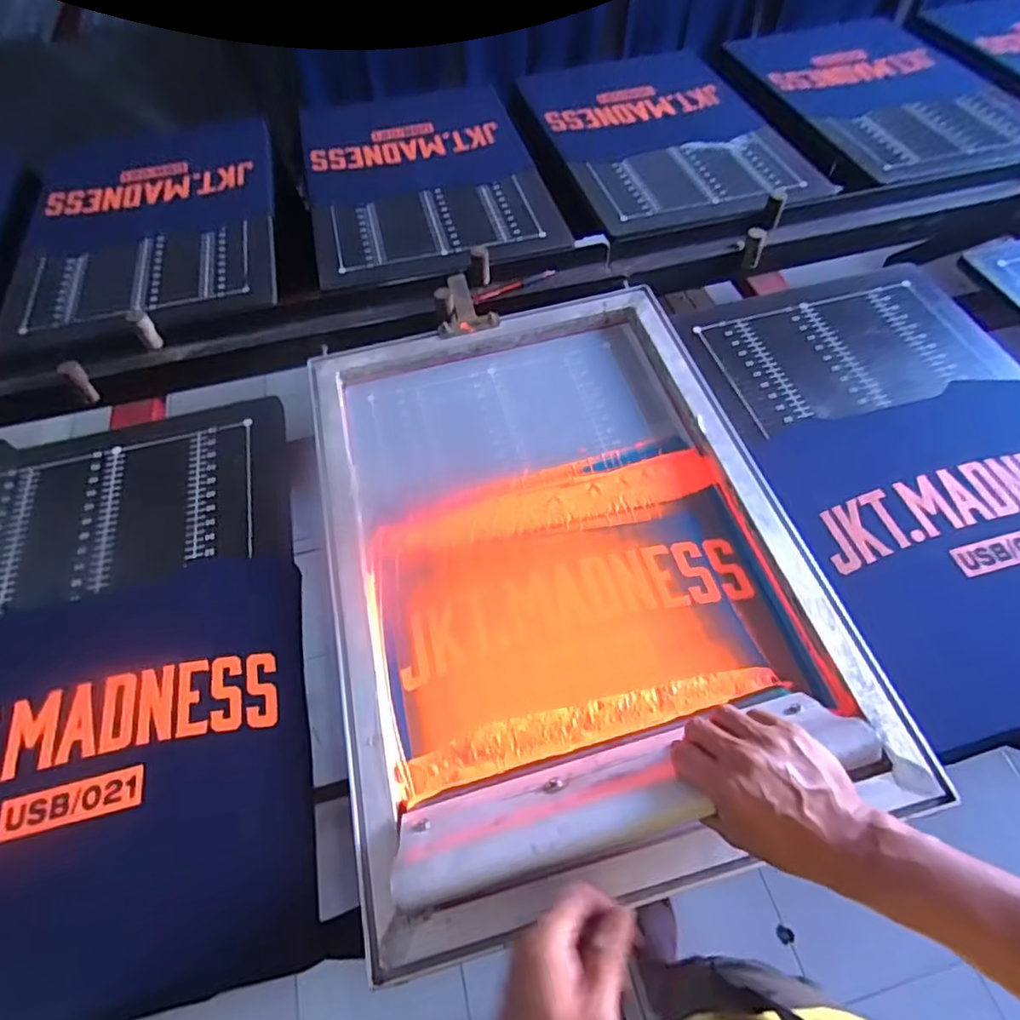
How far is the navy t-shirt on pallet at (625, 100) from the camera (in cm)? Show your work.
Edges: (516, 92), (763, 125)
Actual size ≈ 48.9 cm
Apparent size = √((763 − 516)² + (125 − 92)²) = 249 px
Focal length ≈ 600 px
Distance from the camera = focal length × actual size ÷ apparent size = 600 × 48.9 ÷ 249 = 117.8 cm
